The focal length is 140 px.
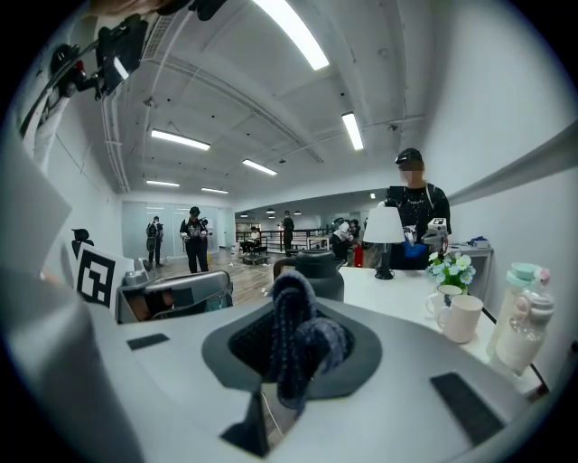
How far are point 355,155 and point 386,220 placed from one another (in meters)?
4.454

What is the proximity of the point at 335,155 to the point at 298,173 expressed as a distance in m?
1.590

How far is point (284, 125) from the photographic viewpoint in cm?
275.2

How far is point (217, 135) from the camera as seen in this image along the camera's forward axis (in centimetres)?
306.4

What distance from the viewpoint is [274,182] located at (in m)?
5.811

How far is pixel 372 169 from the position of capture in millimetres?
3765

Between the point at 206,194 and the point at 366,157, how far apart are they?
22.787 ft

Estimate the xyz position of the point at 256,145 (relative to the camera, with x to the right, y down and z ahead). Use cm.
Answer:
(-117.5, -262.6, 375.7)

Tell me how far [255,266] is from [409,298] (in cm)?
381.7

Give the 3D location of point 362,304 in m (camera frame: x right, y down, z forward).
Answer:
(0.258, 0.280, 0.444)

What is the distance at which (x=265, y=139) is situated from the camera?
3538mm

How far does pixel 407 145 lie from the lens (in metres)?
2.723

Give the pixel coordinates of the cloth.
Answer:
(292, 312)

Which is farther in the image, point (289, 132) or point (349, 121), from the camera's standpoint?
point (289, 132)

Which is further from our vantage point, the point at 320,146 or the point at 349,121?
the point at 320,146

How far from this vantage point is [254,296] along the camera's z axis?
202.4 cm

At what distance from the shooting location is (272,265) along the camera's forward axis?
3.857 m

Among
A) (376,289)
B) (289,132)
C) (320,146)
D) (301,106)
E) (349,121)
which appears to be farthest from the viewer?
(320,146)
